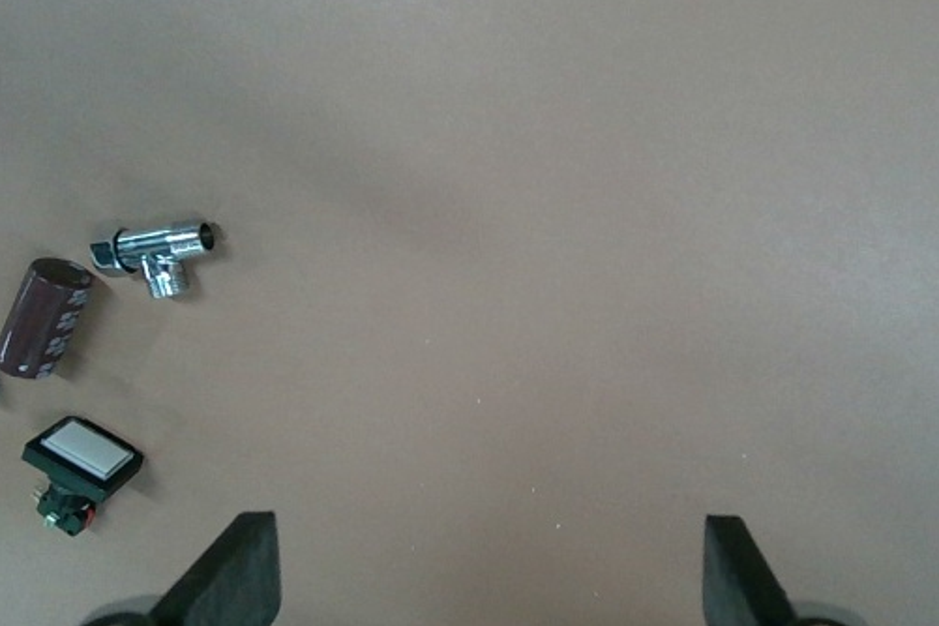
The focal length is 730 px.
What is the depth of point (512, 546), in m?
0.410
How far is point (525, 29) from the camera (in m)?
0.354
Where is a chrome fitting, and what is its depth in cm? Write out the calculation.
Position in the image: (152, 253)
Opposite edges: (150, 229), (159, 296)
Apparent span = sqrt((159 - 150)^2 + (296 - 229)^2) = 68 px
Physical span ≈ 3.5 cm
Depth = focal length * physical span / apparent span = 730 * 3.5 / 68 = 37.6 cm
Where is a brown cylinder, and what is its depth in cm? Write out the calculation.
Position in the image: (53, 293)
Opposite edges: (19, 375), (67, 261)
Apparent span = sqrt((67 - 19)^2 + (375 - 261)^2) = 124 px
Physical span ≈ 6.6 cm
Depth = focal length * physical span / apparent span = 730 * 6.6 / 124 = 38.9 cm
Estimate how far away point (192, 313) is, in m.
0.397
